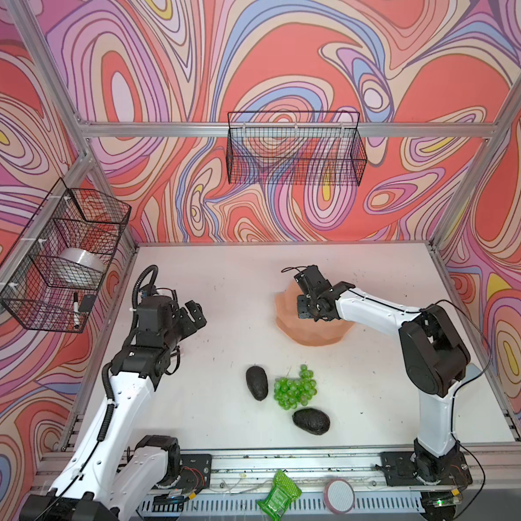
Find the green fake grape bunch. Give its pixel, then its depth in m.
(290, 394), 0.805 m
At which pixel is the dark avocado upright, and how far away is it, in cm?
(257, 380), 84.0 cm
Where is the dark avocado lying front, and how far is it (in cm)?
(314, 421), 77.4 cm
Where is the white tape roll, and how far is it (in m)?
(86, 262), 0.737 m
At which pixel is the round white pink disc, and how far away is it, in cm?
(340, 496), 67.3 cm
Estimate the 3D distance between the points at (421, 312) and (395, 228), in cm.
76.4
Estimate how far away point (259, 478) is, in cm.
74.3
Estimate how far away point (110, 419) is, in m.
0.459
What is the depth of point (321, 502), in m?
0.715
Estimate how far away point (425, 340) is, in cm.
52.3
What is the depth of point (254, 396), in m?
0.835
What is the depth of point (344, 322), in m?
0.977
